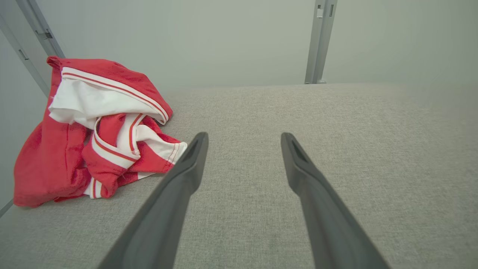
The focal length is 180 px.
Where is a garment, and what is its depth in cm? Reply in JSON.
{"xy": [93, 131], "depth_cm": 21.4}
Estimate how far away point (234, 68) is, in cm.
66.3
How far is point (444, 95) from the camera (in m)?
0.316
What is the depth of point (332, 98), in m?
0.327
